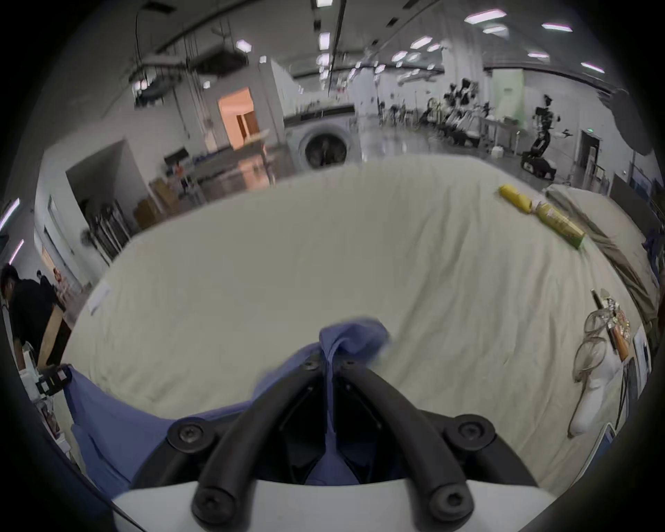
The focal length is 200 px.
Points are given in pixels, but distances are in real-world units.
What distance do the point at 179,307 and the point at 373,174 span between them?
63.9 centimetres

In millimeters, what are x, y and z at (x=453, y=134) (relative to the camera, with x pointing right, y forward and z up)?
(2518, 2980, 2753)

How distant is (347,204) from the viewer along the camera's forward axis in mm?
453

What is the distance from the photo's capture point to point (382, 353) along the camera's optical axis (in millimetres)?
202

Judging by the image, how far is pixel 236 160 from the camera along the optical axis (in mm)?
1314

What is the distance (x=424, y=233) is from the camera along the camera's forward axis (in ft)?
1.079

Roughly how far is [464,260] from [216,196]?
436.9cm

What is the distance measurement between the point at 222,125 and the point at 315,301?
7211mm

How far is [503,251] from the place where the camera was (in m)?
0.262

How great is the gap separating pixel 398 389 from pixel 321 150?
5.781ft

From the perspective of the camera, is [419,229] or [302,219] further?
[302,219]

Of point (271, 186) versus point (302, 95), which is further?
point (302, 95)

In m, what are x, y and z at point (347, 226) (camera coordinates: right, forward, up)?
(0.029, 0.385, 0.080)

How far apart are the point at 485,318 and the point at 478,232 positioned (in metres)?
0.191

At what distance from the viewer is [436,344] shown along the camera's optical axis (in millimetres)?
194

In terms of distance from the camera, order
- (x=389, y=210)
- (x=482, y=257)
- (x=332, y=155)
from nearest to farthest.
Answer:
1. (x=482, y=257)
2. (x=389, y=210)
3. (x=332, y=155)

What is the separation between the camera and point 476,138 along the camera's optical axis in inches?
112.23

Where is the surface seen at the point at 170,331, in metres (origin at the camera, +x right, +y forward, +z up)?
(-0.298, 0.268, -0.119)

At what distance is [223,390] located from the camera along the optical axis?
0.192 metres

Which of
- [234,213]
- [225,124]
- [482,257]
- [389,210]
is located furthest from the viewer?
[225,124]

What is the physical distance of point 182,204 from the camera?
3.601 metres

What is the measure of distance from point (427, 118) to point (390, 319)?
27.163 ft

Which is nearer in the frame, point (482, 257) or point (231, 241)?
point (482, 257)
